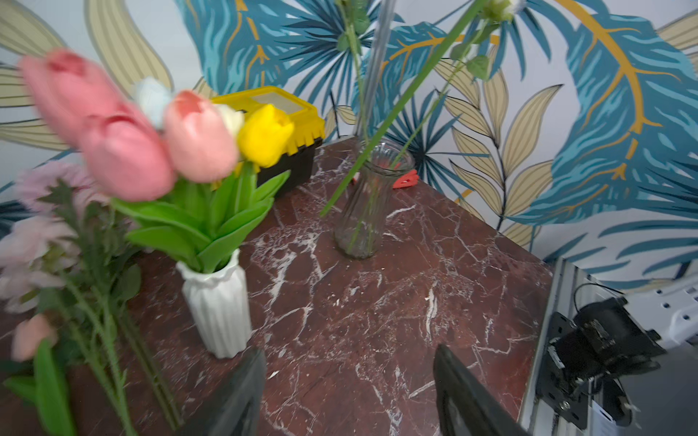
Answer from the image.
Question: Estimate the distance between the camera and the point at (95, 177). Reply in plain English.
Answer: The camera is separated from the point at (95, 177) by 0.118 m.

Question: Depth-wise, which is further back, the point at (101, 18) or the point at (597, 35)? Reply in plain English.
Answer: Between the point at (101, 18) and the point at (597, 35), the object deeper in the scene is the point at (597, 35).

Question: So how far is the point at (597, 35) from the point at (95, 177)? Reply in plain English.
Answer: The segment joining the point at (597, 35) and the point at (95, 177) has a length of 0.783 m.

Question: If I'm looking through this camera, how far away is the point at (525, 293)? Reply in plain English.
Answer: From the lens, the point at (525, 293) is about 0.557 m away.

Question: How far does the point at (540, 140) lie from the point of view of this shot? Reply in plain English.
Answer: The point at (540, 140) sits 0.606 m from the camera.

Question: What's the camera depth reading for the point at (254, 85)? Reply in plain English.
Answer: Seen from the camera, the point at (254, 85) lies at a depth of 0.574 m.

